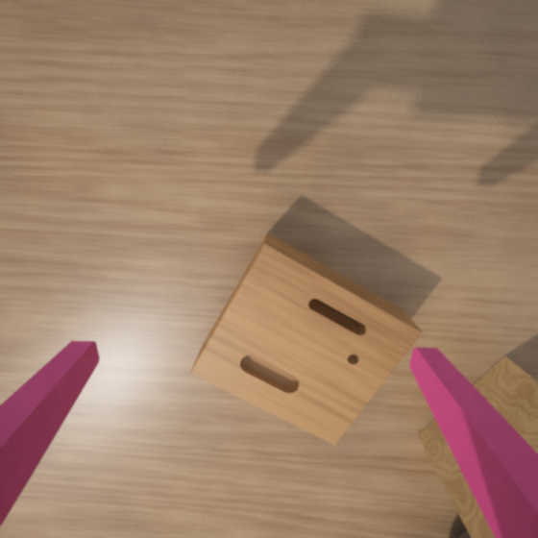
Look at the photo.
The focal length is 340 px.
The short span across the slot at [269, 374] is 1.0 centimeters.
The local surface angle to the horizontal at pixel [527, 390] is 90 degrees.
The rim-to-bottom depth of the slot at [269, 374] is 0.5 centimeters.
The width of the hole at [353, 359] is 0.5 centimeters.
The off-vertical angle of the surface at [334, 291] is 90 degrees.
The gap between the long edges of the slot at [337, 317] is 0.6 centimeters.
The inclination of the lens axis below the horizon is 74 degrees.
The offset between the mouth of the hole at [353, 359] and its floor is 0.5 centimeters.
